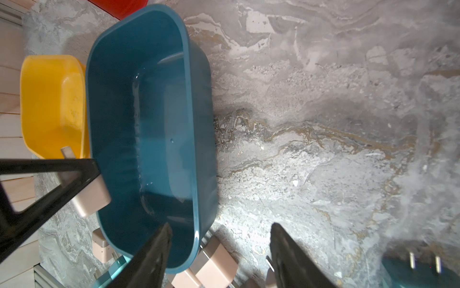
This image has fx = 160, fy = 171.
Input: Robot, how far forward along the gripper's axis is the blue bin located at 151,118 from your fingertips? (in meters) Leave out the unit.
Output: 0.172
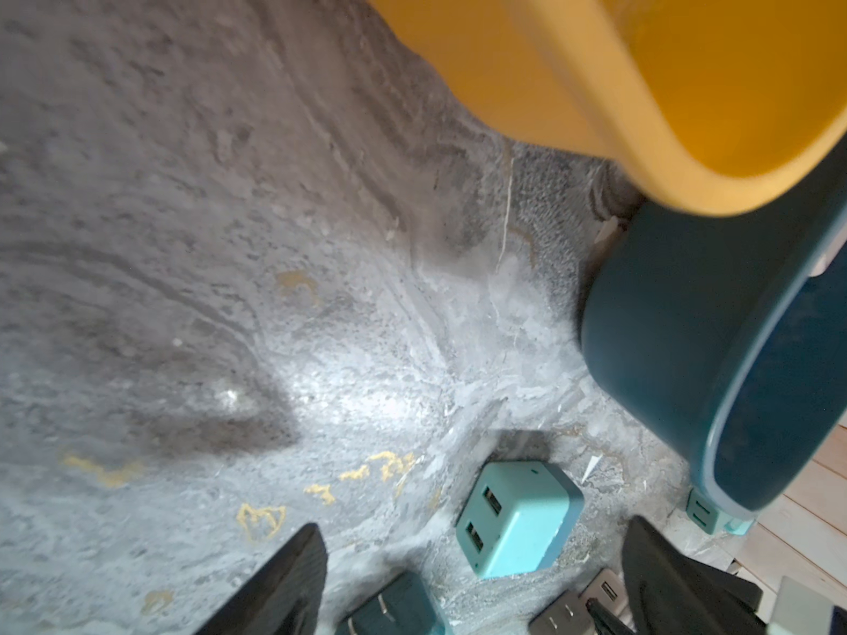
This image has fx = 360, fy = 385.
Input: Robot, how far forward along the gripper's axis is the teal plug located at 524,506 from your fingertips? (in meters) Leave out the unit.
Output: 0.036
